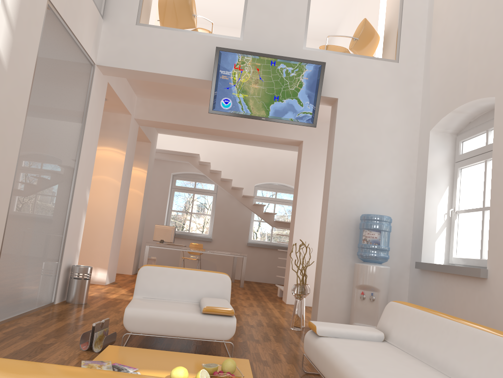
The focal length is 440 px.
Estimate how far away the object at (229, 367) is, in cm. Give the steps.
Edge pixels: (230, 357), (230, 374)
Actual size ≈ 10.0 cm
Size in pixels = 374 - 357 = 17 px
Distance = focal length × actual size / size in pixels = 440 × 10.0 / 17 = 258.8 cm
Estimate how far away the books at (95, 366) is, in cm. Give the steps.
Edge pixels: (81, 364), (111, 365)
Actual size ≈ 17.8 cm
Size in pixels = √((111 - 81)² + (365 - 364)²) = 30 px
Distance = focal length × actual size / size in pixels = 440 × 17.8 / 30 = 261.1 cm
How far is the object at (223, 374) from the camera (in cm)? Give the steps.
Edge pixels: (213, 373), (234, 375)
Actual size ≈ 13.1 cm
Size in pixels = √((234 - 213)² + (375 - 373)²) = 21 px
Distance = focal length × actual size / size in pixels = 440 × 13.1 / 21 = 274.5 cm
